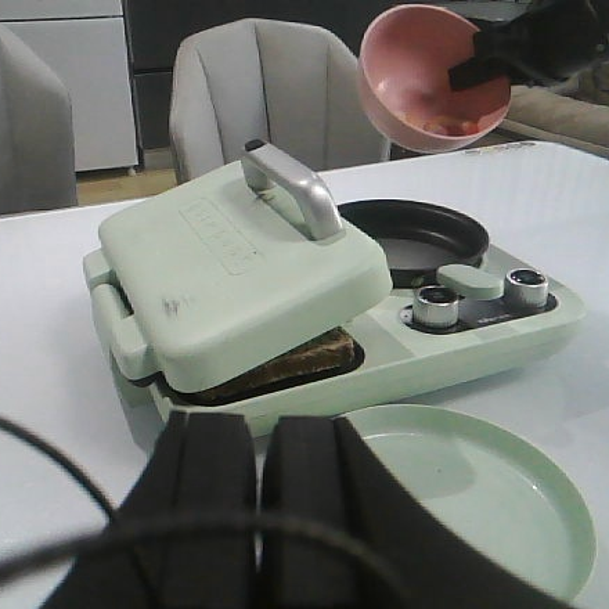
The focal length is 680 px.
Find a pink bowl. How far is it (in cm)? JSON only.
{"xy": [413, 42], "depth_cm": 58.2}
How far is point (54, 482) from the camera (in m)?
0.456
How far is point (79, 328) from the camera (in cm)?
63.1
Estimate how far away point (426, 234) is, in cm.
67.1
